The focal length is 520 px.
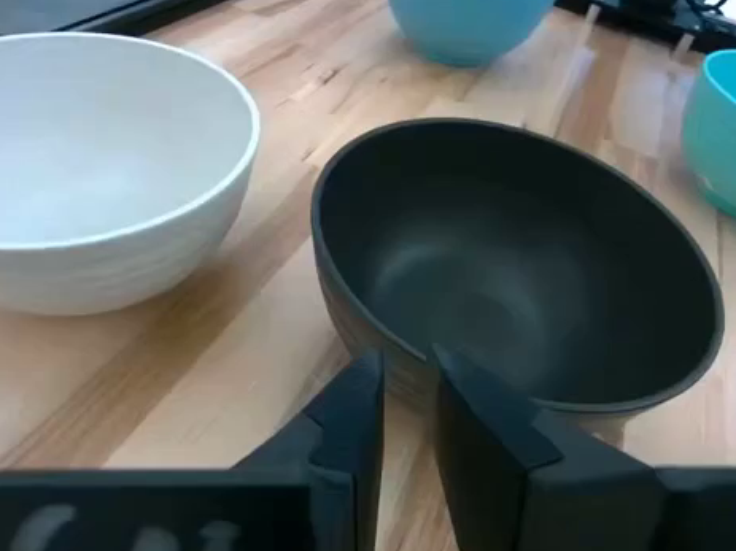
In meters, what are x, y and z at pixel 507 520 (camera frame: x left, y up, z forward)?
(-0.017, -0.030, 0.064)

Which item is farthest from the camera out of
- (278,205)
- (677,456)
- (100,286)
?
(278,205)

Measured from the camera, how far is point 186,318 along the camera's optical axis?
229 mm

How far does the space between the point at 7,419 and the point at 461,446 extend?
183mm

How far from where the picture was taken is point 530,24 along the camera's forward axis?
0.418m

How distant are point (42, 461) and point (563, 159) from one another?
24.5cm

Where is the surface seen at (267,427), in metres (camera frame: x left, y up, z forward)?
(0.040, -0.060, 0.201)

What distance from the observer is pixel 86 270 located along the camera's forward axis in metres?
0.163

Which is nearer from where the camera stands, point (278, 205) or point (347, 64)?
point (278, 205)

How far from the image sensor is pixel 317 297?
25.0 centimetres

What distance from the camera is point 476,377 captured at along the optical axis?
3.44 inches

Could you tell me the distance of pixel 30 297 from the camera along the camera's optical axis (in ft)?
0.552

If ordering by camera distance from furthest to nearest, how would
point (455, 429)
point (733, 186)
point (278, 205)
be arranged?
1. point (733, 186)
2. point (278, 205)
3. point (455, 429)

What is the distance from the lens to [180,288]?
24.0 centimetres

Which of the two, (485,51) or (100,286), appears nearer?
(100,286)

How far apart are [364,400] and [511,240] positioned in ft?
0.634

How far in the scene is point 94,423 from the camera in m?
0.190

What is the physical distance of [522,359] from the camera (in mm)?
227

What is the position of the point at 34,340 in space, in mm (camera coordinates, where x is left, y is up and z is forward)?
(139, -27, 209)

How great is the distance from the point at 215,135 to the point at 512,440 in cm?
21.6

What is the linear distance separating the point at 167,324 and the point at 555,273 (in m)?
0.179

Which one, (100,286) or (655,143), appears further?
(655,143)

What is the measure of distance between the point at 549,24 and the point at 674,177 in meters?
0.283
